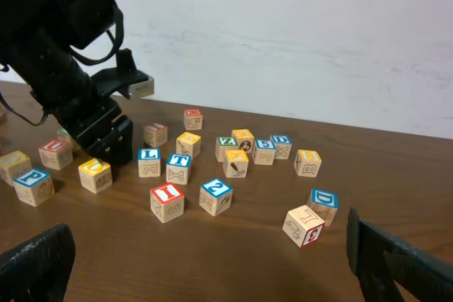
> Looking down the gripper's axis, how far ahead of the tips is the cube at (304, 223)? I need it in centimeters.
16.6 centimeters
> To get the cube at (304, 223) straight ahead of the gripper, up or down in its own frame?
down
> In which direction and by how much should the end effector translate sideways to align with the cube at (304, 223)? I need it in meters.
0.105 meters to the right
